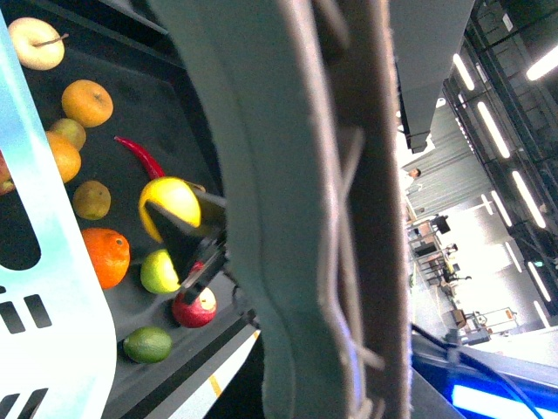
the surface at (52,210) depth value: 19.2 centimetres
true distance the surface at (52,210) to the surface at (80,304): 5.6 centimetres
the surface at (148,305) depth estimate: 59.6 centimetres
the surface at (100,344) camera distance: 20.3 centimetres
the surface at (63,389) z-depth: 20.8 centimetres
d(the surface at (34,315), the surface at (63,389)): 4.8 centimetres
